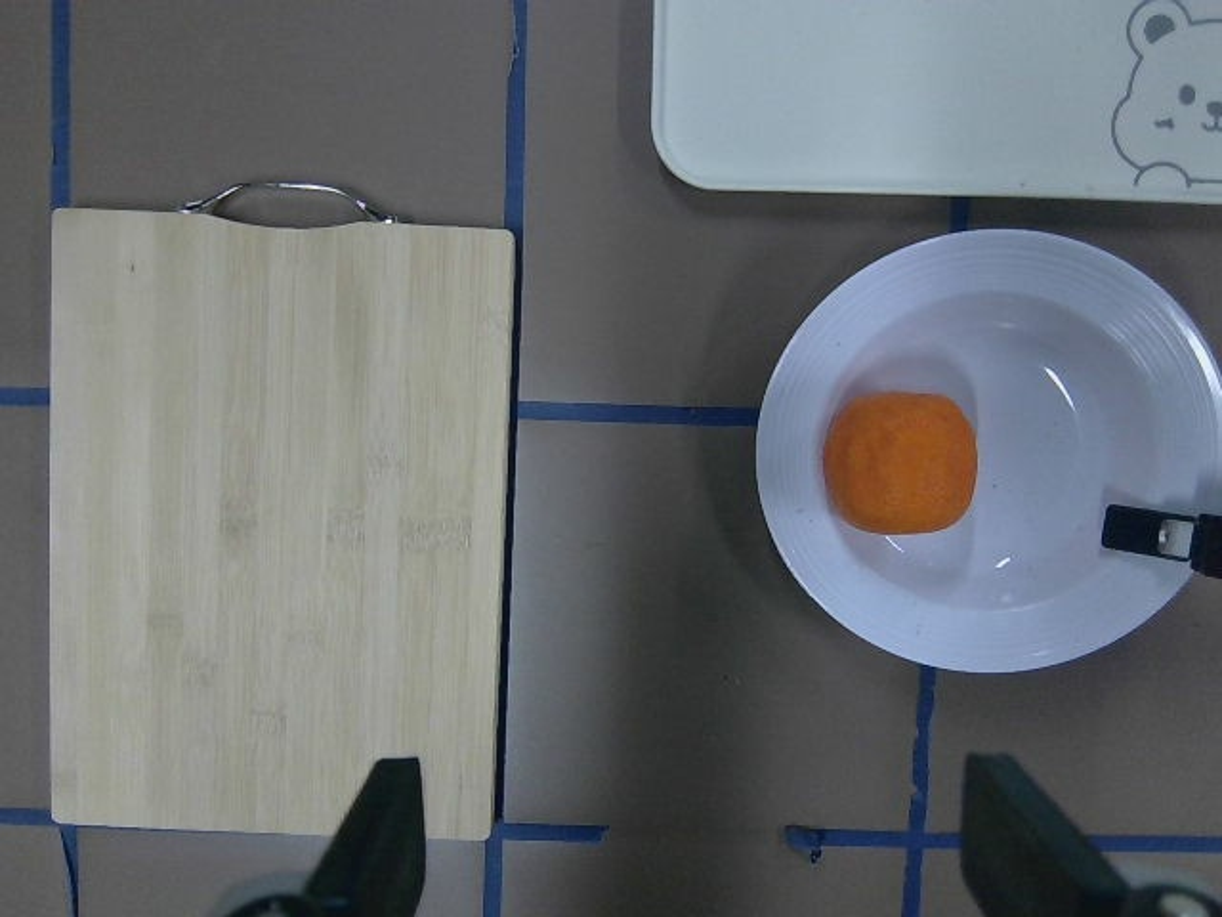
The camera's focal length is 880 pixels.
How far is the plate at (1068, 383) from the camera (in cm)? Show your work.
True size ≈ 23.2 cm
Edge pixels: (989, 230), (989, 673)
Size in the image = 673 - 230 = 443 px
Distance = focal length × true size / size in the image = 880 × 23.2 / 443 = 46.1 cm
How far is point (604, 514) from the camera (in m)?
0.487
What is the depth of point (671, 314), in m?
0.479
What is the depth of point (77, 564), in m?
0.466
